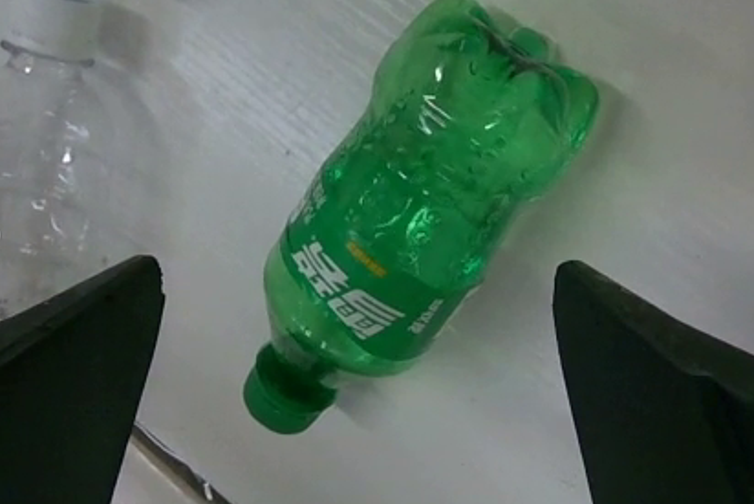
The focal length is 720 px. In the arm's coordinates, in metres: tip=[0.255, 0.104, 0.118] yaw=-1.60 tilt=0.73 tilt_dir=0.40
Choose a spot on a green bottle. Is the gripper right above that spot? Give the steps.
Green bottle: at (421, 206)
Spot straight below the gripper: (431, 211)
Gap right in the picture ~ -0.003 m
Gap up in the picture ~ 0.001 m
Picture right, in the arm's axes = (cos(yaw), sin(yaw)) = (cos(-1.60), sin(-1.60)) = (-0.029, -1.000)
Picture up, in the arm's axes = (-sin(yaw), cos(yaw)) = (1.000, -0.029)
Move = gap right * picture right + gap up * picture up = -0.003 * (-0.029, -1.000) + 0.001 * (1.000, -0.029) = (0.001, 0.003) m
Target = tip + move = (0.255, 0.104) + (0.001, 0.003) = (0.256, 0.107) m
Distance to move = sqrt(0.001**2 + 0.003**2) = 0.003 m
Lined up (within 0.02 m)? 0.003 < 0.02, so yes
